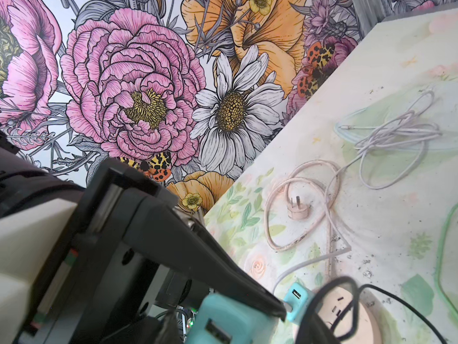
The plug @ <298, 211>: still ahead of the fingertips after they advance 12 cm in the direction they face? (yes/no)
Yes
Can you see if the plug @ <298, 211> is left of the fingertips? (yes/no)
No
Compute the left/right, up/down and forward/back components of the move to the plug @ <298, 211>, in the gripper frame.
Right 10.8 cm; down 11.4 cm; forward 28.4 cm
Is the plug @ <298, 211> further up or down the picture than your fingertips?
Up
